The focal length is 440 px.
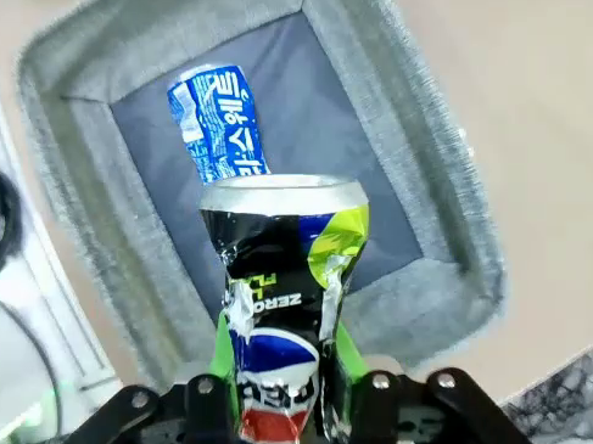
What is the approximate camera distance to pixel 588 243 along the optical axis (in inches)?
12.83

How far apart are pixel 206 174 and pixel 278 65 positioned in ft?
0.332

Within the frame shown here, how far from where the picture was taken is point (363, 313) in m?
0.309

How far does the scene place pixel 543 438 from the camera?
50.80 inches

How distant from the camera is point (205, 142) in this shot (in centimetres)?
25.4

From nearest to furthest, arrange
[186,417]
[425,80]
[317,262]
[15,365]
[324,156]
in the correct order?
1. [186,417]
2. [317,262]
3. [425,80]
4. [324,156]
5. [15,365]

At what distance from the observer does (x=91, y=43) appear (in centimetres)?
25.9

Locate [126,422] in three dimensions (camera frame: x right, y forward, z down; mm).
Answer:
(-39, 90, 48)

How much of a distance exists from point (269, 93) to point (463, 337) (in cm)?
20.9

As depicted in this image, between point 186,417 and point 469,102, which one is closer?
point 186,417

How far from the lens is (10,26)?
0.970 feet

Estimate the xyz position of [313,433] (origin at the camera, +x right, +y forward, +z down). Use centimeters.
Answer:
(0.6, 12.4, 6.5)

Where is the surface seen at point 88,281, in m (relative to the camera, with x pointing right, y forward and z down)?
(-0.163, 0.317, 0.048)

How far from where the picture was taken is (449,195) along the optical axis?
0.899ft

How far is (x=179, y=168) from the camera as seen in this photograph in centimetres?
30.6

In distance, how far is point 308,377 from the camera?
12.0 cm

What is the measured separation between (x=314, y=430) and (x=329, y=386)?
0.053ft

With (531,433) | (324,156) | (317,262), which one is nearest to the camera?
(317,262)

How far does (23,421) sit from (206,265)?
367 mm

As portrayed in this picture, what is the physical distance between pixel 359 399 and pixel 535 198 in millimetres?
291

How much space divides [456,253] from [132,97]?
0.856 ft

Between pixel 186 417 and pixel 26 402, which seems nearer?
pixel 186 417

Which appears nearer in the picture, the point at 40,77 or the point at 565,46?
the point at 40,77
